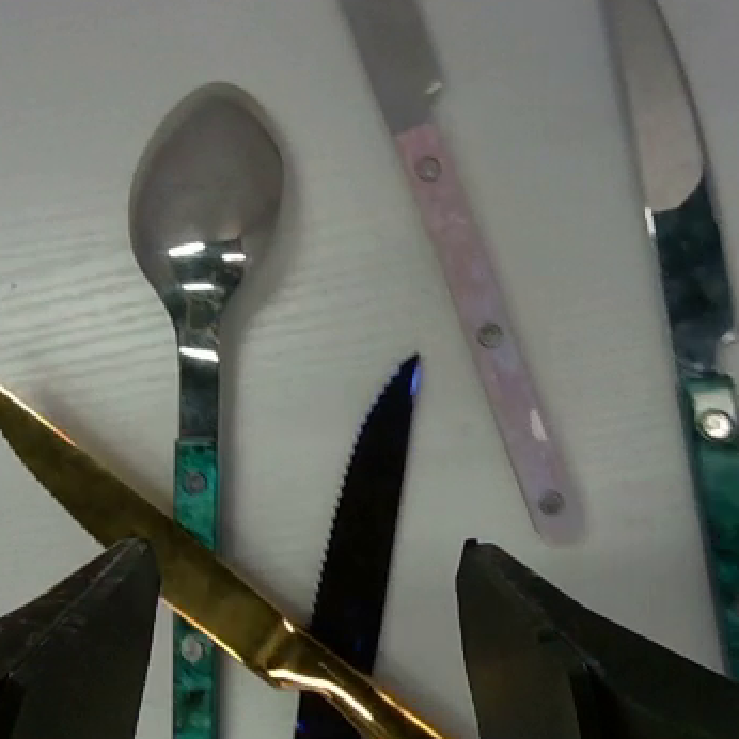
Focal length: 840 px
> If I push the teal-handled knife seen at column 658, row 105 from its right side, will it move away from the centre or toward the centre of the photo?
toward the centre
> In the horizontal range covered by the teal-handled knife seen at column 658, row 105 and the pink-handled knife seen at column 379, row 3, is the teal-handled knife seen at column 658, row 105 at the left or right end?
right
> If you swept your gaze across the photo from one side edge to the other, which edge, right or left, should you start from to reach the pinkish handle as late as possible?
left
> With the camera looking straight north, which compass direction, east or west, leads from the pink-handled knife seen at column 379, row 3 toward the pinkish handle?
east
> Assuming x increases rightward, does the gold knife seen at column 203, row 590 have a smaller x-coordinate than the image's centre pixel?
yes
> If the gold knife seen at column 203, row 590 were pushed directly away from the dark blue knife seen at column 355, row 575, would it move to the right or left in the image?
left
